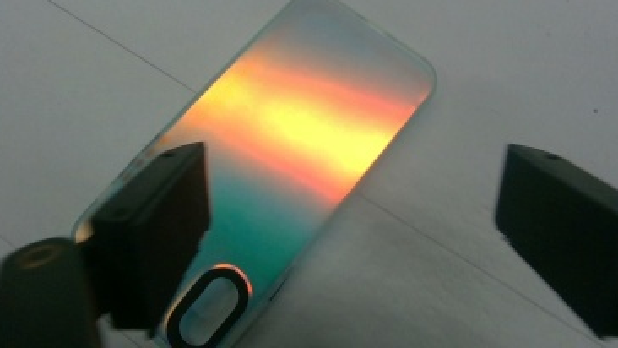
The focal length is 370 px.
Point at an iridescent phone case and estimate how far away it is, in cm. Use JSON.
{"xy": [304, 107], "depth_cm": 15.8}
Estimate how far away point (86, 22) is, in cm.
17.3
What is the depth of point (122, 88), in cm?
16.3
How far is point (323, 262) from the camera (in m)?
0.142
